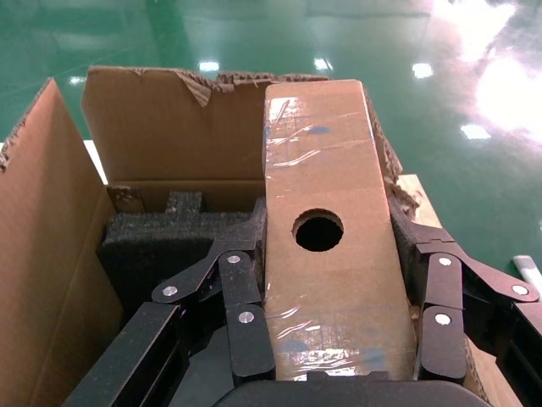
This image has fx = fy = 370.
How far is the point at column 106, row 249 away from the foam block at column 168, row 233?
~7.1 centimetres
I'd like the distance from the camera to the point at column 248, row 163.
It's about 47.1 centimetres away.
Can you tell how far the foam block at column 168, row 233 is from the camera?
The camera is 43.7 centimetres from the foam block at column 168, row 233.
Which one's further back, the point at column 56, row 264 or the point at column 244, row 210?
The point at column 244, row 210 is further.
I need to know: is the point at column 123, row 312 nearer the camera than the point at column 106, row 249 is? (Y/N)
N
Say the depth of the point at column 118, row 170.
Somewhere near 46.8 centimetres.
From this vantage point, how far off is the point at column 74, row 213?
The camera is 39.1 centimetres from the point at column 74, row 213.
